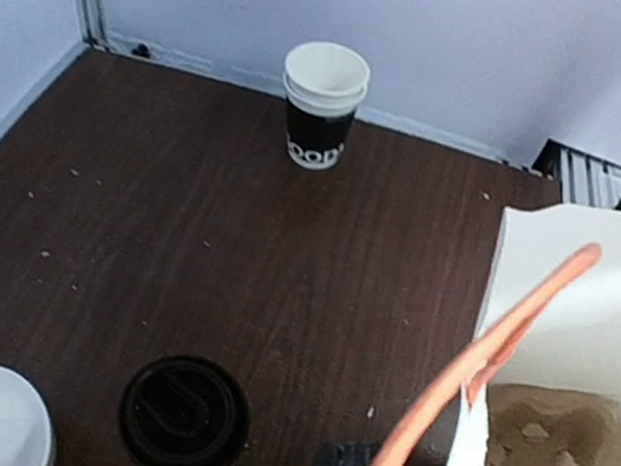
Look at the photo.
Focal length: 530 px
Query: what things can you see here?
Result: there are stacked cups, a round black object, part of a round white object, a white and brown item, and an orange gripper finger on a dark tabletop.
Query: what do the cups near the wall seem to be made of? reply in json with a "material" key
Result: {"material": "paper"}
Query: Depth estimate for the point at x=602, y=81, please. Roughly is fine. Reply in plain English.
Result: I'd say 59 cm.
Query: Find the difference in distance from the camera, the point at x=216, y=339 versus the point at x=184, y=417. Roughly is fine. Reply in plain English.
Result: The point at x=216, y=339 is 16 cm farther back.
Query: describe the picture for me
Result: it's a view down onto a dark wood-look surface against a pale wall, with a few items spread around and an orange gripper finger reaching in from the bottom.
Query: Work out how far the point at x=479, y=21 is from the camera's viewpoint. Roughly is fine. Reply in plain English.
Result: Estimated at 59 cm.
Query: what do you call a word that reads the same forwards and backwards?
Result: a palindrome
